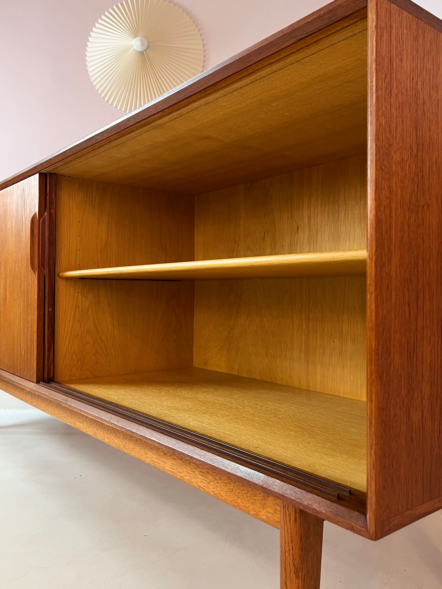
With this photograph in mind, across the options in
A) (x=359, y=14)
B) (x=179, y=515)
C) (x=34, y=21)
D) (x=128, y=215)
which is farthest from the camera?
(x=34, y=21)

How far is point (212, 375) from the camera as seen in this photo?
1.43m

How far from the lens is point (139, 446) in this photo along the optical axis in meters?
0.88

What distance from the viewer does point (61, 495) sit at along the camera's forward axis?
1276 millimetres

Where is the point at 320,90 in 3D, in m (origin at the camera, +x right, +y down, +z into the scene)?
(0.15, -0.30, 0.73)

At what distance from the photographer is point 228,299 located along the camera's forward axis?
1.48 metres

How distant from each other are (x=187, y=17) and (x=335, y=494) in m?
2.06

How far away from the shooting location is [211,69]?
2.39 ft

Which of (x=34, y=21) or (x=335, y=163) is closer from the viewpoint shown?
(x=335, y=163)

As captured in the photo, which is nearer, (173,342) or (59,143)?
(173,342)

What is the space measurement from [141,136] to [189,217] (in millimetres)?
614

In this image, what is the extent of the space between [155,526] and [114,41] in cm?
187

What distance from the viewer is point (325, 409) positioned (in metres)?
1.03

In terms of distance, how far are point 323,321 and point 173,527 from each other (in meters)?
0.56

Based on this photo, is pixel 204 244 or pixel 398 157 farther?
pixel 204 244

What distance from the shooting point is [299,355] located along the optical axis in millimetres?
1260

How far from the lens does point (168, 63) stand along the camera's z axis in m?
2.10

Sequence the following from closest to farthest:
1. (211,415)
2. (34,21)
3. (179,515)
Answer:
(211,415) < (179,515) < (34,21)

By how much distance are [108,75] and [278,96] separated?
5.23 ft

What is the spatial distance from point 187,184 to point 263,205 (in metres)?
0.23

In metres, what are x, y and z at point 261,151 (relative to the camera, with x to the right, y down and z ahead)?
(0.08, -0.30, 1.07)

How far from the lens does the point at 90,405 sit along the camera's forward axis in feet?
3.41

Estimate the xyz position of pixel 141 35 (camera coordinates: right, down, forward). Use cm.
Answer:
(-33, -107, 208)
